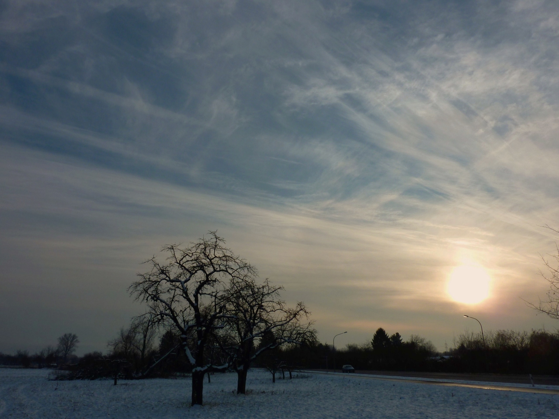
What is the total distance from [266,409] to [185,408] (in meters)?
5.45

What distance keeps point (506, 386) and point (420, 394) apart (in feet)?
32.8

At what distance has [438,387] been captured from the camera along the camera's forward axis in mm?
32750

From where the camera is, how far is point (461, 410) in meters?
22.5

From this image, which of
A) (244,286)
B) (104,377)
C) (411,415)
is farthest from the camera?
(104,377)

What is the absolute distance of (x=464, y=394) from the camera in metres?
27.8

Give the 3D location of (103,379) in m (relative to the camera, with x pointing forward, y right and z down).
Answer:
(72.19, -34.73, 33.52)

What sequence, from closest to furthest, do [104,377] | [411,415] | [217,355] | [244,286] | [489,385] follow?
1. [411,415]
2. [244,286]
3. [489,385]
4. [217,355]
5. [104,377]

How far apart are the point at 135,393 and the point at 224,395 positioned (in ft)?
37.8

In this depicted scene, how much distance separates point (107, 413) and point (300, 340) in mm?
17787

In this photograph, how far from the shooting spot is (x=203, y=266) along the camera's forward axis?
2655cm

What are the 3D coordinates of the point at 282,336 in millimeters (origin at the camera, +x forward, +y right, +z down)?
(34875, 302, 12145)

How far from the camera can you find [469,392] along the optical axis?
92.8 feet

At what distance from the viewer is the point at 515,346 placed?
6131cm

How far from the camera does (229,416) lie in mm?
21422

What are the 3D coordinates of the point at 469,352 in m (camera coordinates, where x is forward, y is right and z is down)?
(67.56, 35.05, 26.35)

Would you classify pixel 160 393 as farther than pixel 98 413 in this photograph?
Yes

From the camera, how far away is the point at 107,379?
71.0m

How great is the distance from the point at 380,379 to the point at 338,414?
32.5 meters

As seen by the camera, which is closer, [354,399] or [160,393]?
[354,399]

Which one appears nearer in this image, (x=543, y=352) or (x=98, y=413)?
(x=98, y=413)

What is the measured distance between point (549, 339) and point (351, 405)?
5034cm

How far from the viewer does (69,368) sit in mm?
77000
